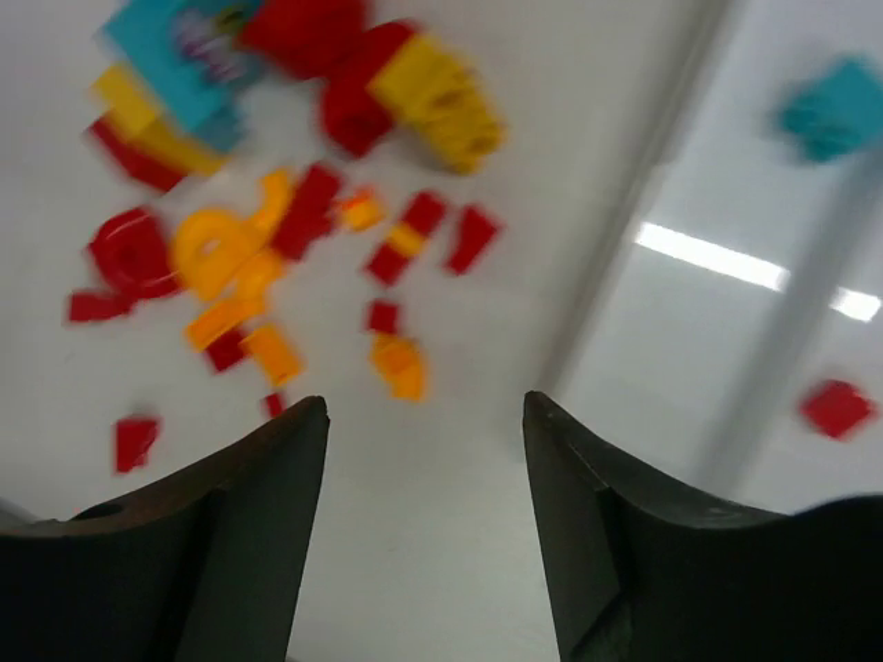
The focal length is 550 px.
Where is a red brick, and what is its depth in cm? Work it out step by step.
Location: (838, 408)
Endpoints: (816, 429), (857, 388)
Apparent size = √((857 - 816)² + (429 - 388)²) = 58 px
True size ≈ 2.3 cm
Depth = focal length × true size / apparent size = 550 × 2.3 / 58 = 21.8 cm
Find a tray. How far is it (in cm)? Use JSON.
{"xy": [649, 222], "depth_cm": 24.6}
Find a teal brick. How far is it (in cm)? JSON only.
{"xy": [838, 116], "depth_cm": 20.1}
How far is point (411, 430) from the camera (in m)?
0.287
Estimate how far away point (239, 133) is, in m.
0.256
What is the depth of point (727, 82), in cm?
23.4
